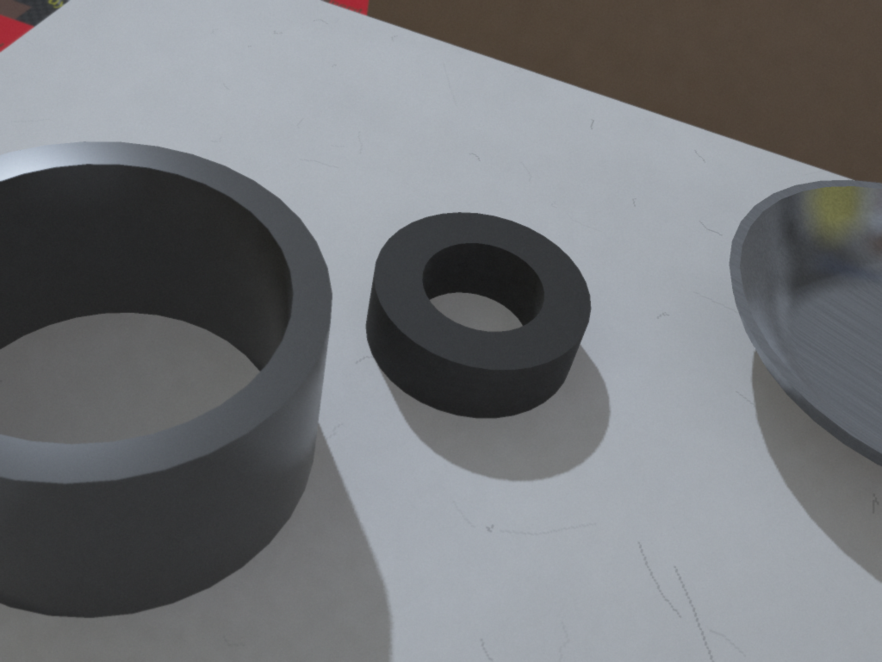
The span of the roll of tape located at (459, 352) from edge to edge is 5.4 cm.
